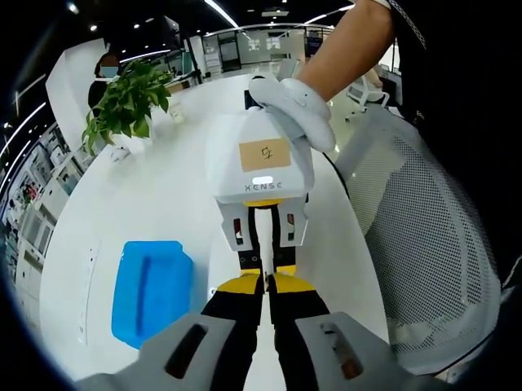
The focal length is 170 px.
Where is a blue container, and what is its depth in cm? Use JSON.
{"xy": [151, 300], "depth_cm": 19.2}
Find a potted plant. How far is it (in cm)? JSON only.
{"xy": [139, 90], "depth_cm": 34.9}
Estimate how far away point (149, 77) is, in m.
0.370
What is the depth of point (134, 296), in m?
0.186
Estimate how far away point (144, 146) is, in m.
0.528
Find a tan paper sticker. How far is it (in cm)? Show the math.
Position in the image: (265, 154)
Edges: (240, 157), (289, 151)
Apparent size = sqrt((289 - 240)**2 + (157 - 151)**2) = 49 px
True size ~ 2.5 cm
Depth = focal length * true size / apparent size = 170 * 2.5 / 49 = 8.7 cm
